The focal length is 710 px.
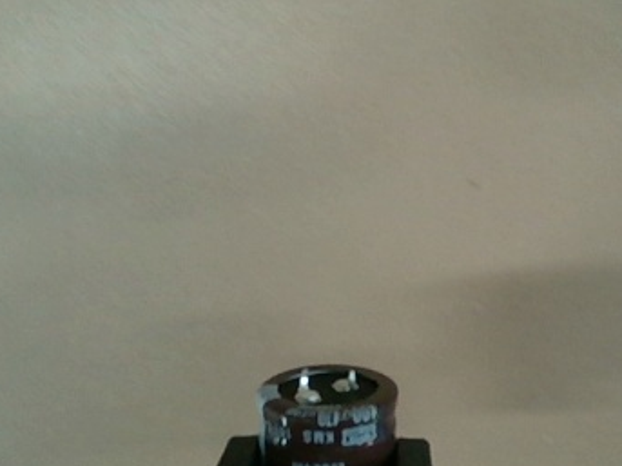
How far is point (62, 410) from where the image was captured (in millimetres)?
270

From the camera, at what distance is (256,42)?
214 millimetres

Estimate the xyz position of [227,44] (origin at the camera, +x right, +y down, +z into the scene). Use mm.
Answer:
(-25, -57, 216)

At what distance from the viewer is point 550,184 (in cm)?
20.6

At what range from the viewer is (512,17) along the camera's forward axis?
0.639 feet

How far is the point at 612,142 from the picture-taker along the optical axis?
0.20 metres

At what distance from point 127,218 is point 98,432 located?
8.7 cm

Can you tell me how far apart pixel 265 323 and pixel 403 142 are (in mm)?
78

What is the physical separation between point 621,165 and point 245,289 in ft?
0.41

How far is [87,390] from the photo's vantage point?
265 millimetres

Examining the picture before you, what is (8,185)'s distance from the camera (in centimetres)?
24.8

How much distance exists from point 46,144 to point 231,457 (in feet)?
0.45

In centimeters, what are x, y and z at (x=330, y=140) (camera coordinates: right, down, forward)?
(0.7, -2.8, 21.7)

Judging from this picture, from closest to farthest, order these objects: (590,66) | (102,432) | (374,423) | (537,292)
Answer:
(374,423) → (590,66) → (537,292) → (102,432)

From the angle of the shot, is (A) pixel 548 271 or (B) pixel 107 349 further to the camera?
(B) pixel 107 349

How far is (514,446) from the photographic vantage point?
23.3 centimetres

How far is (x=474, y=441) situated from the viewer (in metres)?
0.24

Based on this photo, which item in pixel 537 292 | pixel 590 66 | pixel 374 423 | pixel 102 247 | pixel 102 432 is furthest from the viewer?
pixel 102 432

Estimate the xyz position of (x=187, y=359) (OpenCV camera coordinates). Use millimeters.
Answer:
(-43, 45, 251)

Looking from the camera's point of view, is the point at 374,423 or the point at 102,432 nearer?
the point at 374,423

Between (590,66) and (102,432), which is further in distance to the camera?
(102,432)

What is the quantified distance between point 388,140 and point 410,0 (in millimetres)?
41

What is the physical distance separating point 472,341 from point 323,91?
0.09 meters
